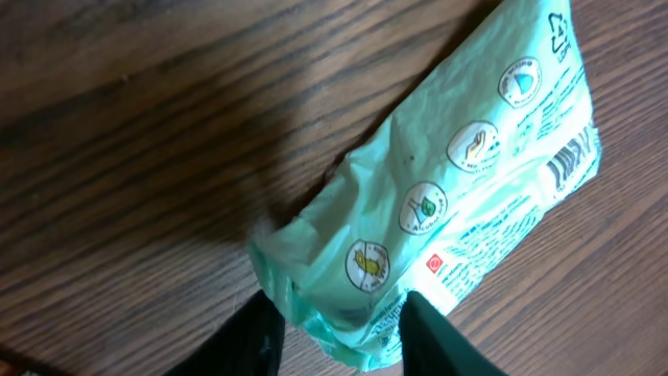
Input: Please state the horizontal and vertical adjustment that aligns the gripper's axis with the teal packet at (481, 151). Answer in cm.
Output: right by 4.0 cm, up by 4.1 cm
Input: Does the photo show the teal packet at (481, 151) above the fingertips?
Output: yes
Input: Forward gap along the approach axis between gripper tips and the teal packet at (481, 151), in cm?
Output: 1.6 cm
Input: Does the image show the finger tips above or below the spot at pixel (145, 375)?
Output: above
